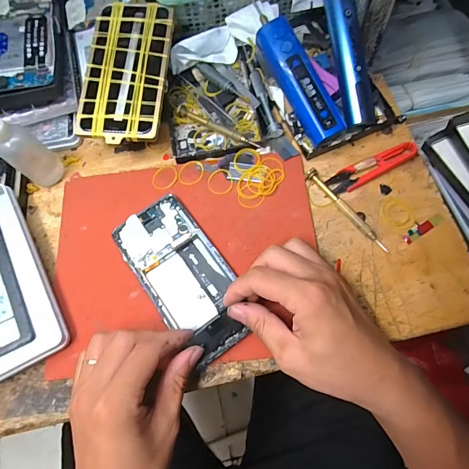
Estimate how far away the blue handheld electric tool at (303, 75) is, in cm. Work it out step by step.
Edges: (266, 22), (332, 139)
True size parallel to the image plane: about 13.5 cm
Apparent size = sqrt((332 - 266)^2 + (139 - 22)^2) = 134 px
Focal length: about 360 px
Distance = focal length * true size / apparent size = 360 * 13.5 / 134 = 36.3 cm
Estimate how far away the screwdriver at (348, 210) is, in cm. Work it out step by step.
Edges: (307, 171), (385, 252)
True size parallel to the image plane: about 11.0 cm
Apparent size = sqrt((385 - 307)^2 + (252 - 171)^2) = 112 px
Distance = focal length * true size / apparent size = 360 * 11.0 / 112 = 35.4 cm
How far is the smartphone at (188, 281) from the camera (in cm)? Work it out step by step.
Edges: (139, 212), (232, 346)
True size parallel to the image plane: about 15.1 cm
Apparent size = sqrt((232 - 139)^2 + (346 - 212)^2) = 163 px
Distance = focal length * true size / apparent size = 360 * 15.1 / 163 = 33.3 cm
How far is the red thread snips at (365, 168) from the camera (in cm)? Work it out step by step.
Edges: (330, 189), (415, 144)
True size parallel to the image plane: about 9.7 cm
Apparent size = sqrt((415 - 330)^2 + (189 - 144)^2) = 96 px
Distance = focal length * true size / apparent size = 360 * 9.7 / 96 = 36.4 cm
